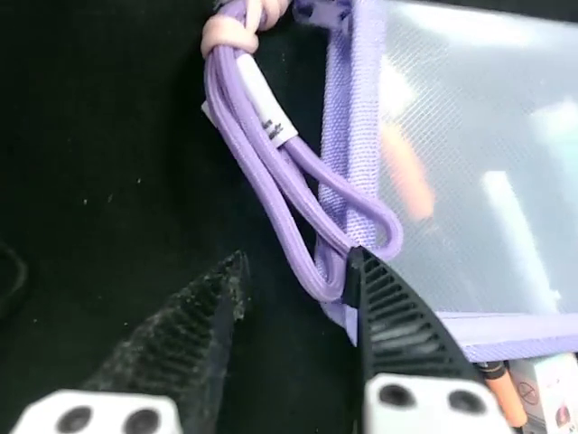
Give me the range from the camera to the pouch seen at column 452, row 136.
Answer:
Approx. 7.3 in.
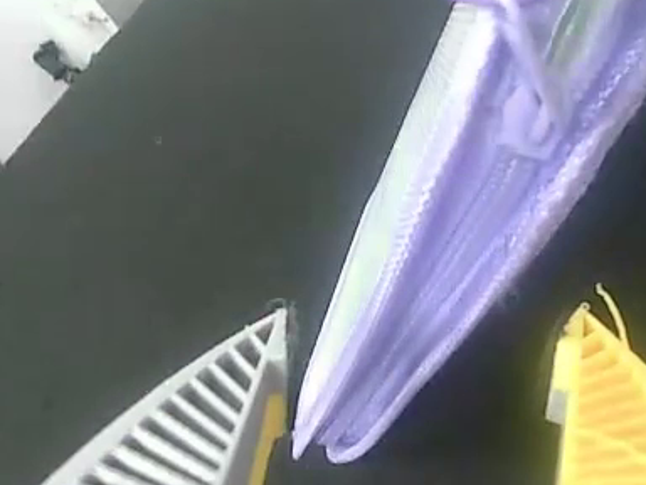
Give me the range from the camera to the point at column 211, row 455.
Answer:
Approx. 3.8 in.
